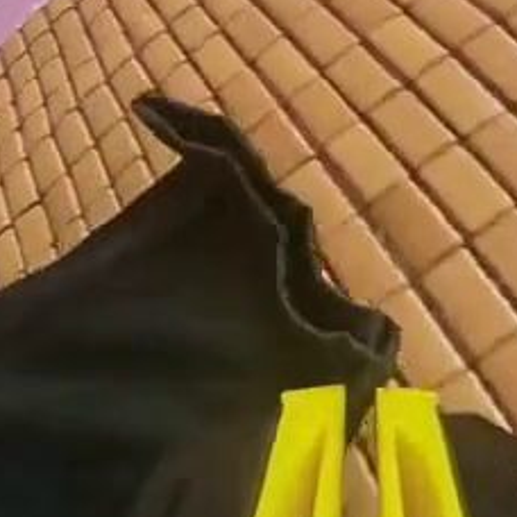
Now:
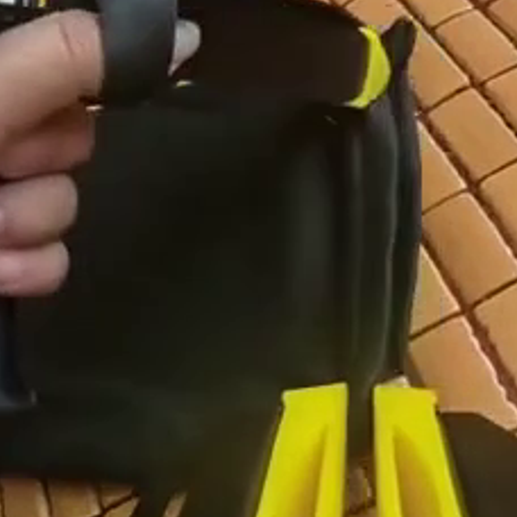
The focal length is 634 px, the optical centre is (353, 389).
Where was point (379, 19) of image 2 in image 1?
[407, 128]
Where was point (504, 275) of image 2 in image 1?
out of view
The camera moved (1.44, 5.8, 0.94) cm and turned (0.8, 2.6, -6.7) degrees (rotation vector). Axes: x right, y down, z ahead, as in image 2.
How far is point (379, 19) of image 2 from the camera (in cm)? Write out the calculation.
In image 1: (407, 128)
Lens distortion: too large to triangulate
Depth by eye: about 25.4 cm
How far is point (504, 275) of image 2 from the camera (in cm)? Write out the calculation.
In image 1: out of view, so can't triangulate
Depth by eye: about 20.1 cm
